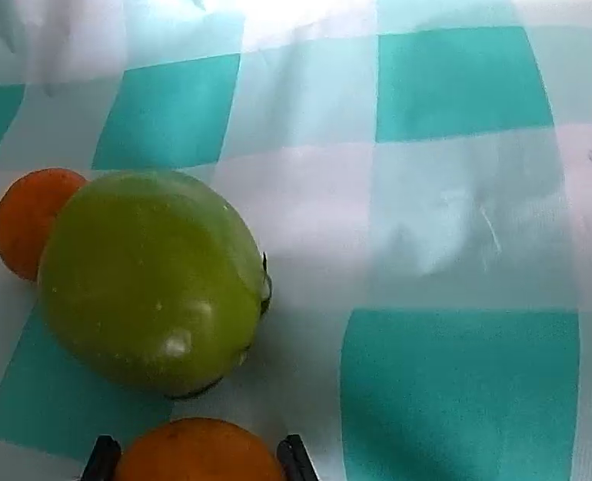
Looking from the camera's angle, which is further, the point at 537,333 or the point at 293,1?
the point at 293,1

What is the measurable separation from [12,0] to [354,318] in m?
0.214

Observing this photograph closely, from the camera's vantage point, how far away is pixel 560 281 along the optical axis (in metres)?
0.094

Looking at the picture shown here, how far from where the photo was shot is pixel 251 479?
0.087 m

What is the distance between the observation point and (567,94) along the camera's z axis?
0.121 m

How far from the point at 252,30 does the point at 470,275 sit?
0.138 meters

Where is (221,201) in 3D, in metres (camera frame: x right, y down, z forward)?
(-0.017, -0.009, 0.113)

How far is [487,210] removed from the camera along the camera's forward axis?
11.4 centimetres

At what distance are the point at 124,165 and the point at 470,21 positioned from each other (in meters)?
0.144

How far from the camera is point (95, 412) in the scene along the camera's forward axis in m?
0.121

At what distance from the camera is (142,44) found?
0.198m

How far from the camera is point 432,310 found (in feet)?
0.352

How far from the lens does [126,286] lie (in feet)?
0.312

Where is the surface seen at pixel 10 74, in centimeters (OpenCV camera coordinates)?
(-14.0, -9.5, 20.4)

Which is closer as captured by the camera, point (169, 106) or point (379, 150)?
point (379, 150)

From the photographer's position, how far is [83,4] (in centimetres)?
18.6

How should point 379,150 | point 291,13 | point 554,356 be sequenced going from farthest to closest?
point 291,13 > point 379,150 > point 554,356

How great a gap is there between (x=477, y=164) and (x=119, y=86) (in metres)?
0.155

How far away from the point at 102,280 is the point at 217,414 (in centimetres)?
5.2

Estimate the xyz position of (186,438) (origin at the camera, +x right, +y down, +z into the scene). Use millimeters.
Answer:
(-22, 41, 90)

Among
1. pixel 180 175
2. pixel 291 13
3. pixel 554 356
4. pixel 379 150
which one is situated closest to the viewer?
pixel 554 356

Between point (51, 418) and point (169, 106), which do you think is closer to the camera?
point (51, 418)
